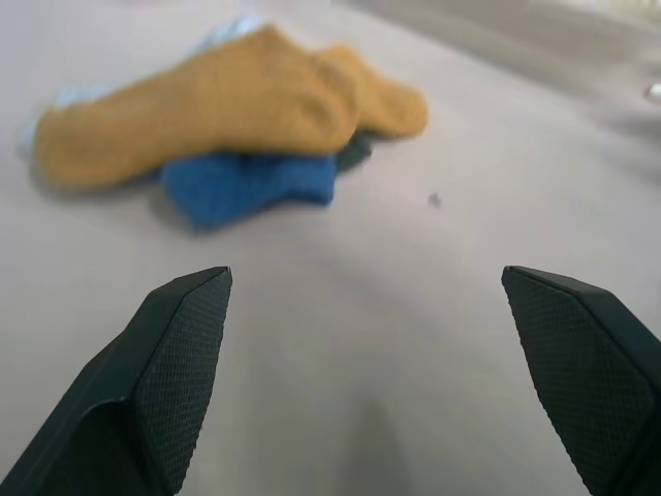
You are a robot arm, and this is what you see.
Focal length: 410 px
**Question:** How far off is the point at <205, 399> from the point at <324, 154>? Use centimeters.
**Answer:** approximately 15.3 centimeters

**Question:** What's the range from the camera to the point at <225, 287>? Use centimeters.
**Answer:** approximately 9.9 centimeters

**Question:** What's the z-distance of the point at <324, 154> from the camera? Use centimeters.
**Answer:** approximately 20.9 centimeters

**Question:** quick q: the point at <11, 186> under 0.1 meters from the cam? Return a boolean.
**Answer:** false

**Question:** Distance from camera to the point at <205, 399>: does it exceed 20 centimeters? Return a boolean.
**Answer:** false

